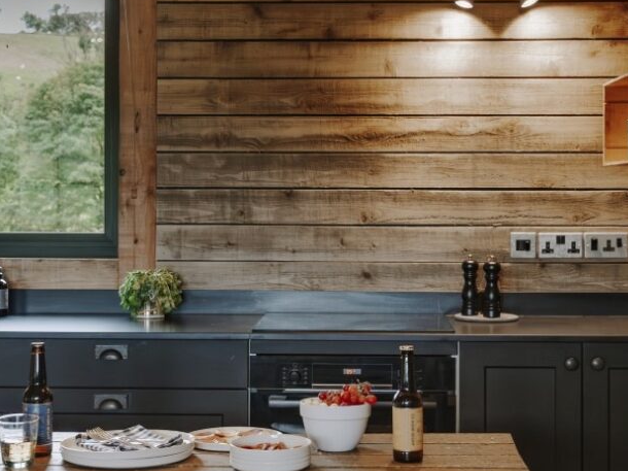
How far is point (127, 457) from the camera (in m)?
2.238
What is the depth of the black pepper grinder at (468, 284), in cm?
400.0
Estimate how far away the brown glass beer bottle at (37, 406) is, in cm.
235.2
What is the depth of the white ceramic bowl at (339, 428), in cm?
234.8
